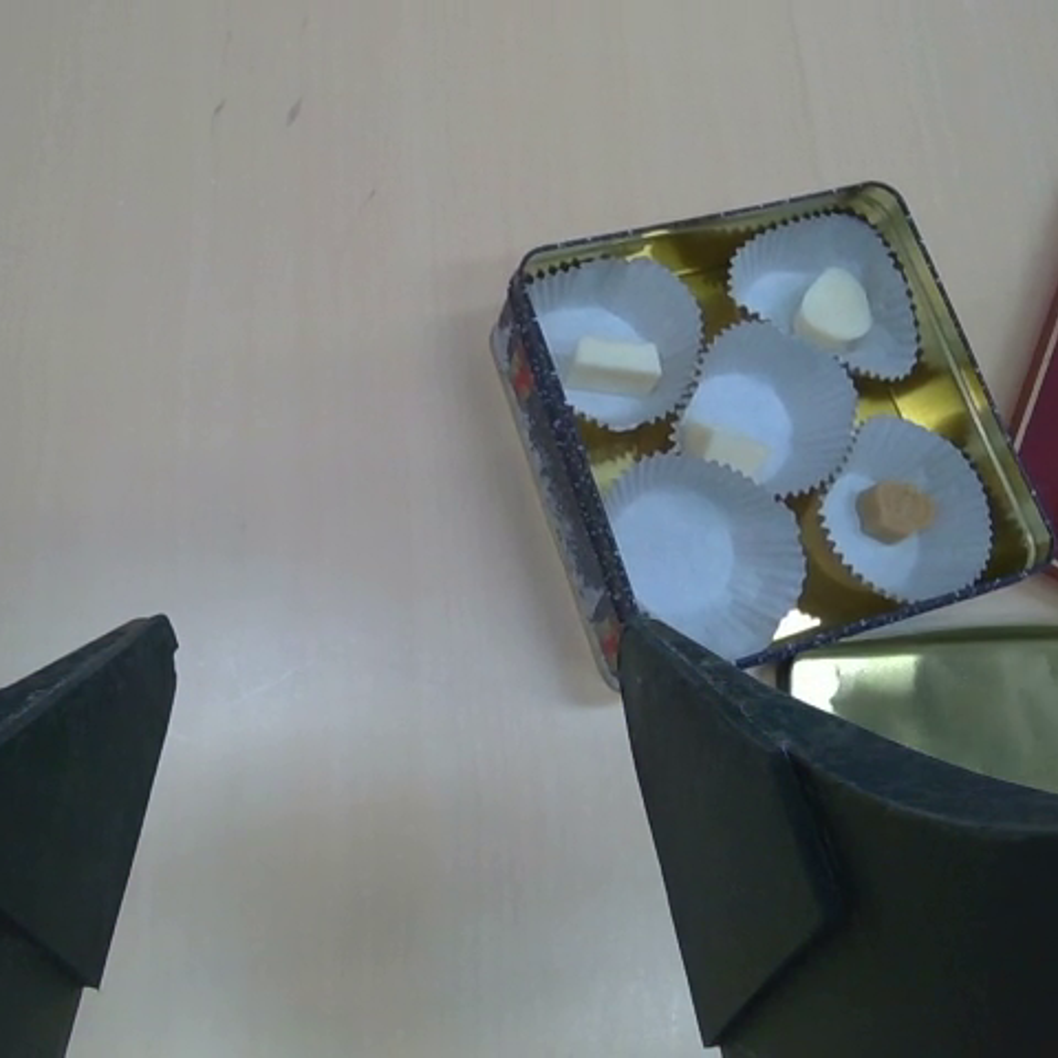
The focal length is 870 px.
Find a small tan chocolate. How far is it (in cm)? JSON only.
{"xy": [895, 508], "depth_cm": 35.2}
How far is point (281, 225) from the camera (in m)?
0.37
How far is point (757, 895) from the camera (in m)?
0.09
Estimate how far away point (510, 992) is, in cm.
30.9
